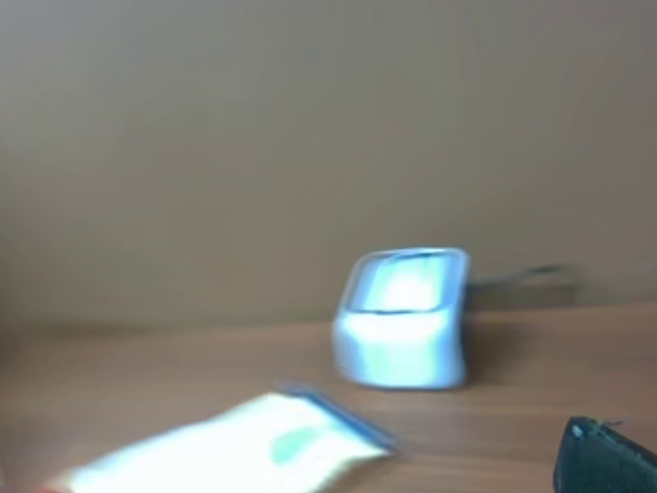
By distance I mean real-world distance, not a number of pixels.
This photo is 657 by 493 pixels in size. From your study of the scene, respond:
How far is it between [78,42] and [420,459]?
0.63 m

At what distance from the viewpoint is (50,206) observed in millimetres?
875

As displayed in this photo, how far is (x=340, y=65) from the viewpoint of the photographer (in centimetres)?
63.4

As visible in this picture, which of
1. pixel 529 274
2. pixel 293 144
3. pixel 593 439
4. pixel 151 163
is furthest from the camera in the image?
pixel 151 163

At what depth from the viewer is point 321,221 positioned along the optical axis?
2.343 feet

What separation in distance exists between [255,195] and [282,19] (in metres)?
0.21

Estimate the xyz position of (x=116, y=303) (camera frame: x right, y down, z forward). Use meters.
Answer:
(-0.321, 0.086, 0.900)

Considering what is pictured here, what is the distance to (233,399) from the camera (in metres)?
0.64

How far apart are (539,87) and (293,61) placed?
247 millimetres

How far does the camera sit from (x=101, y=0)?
70.6 cm

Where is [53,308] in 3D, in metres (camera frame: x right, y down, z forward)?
(-0.448, 0.102, 0.962)

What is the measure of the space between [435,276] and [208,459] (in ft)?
0.85

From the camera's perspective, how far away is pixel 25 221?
909mm

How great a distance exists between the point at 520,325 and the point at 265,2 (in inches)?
16.38

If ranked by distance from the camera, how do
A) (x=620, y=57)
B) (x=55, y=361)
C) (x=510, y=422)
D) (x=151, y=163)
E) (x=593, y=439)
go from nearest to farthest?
(x=593, y=439)
(x=510, y=422)
(x=620, y=57)
(x=151, y=163)
(x=55, y=361)

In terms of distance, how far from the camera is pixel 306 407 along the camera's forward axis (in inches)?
20.61

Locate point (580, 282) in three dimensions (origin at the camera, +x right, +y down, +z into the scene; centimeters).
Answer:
(24.0, 3.4, 62.0)

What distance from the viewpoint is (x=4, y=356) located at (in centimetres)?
98.8

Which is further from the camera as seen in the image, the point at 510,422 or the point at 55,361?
the point at 55,361

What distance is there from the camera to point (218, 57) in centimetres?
68.1

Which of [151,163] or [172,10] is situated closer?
[172,10]

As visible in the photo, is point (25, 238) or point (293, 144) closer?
point (293, 144)

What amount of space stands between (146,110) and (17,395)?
0.43 metres
